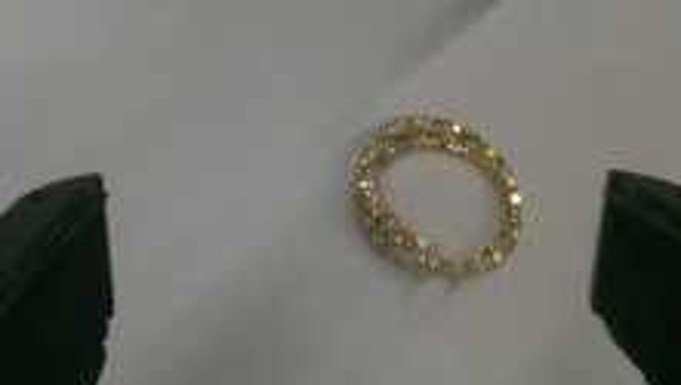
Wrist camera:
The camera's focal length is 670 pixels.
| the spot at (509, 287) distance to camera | 168 mm |
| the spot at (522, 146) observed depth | 193 mm |
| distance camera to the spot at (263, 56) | 196 mm |
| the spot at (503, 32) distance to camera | 218 mm |
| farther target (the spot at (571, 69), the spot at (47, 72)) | the spot at (571, 69) |
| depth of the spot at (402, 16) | 215 mm |
